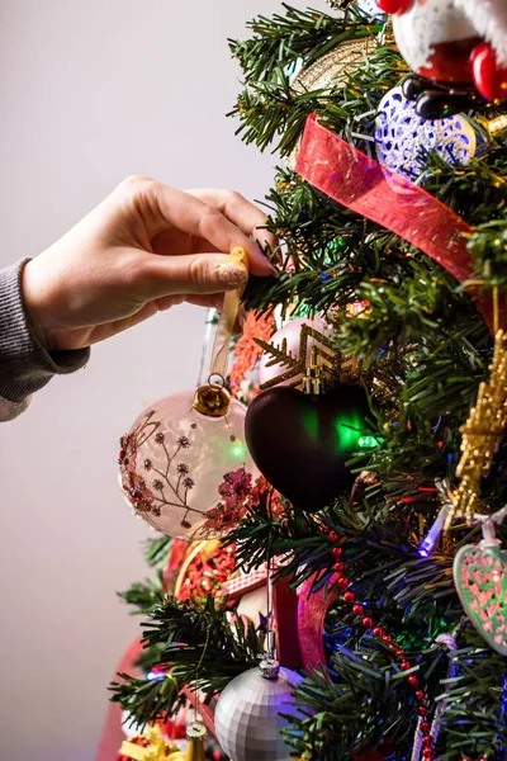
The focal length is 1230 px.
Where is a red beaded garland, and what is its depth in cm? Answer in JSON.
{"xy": [394, 646], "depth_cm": 73.9}
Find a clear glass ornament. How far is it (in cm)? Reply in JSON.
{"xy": [181, 463], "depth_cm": 79.1}
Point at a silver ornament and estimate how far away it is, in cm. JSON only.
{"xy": [256, 715], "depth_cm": 76.6}
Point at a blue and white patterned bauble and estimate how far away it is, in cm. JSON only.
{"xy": [418, 136], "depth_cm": 70.0}
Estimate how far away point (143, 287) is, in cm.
82.6
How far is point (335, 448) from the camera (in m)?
0.74
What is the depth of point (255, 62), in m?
0.84
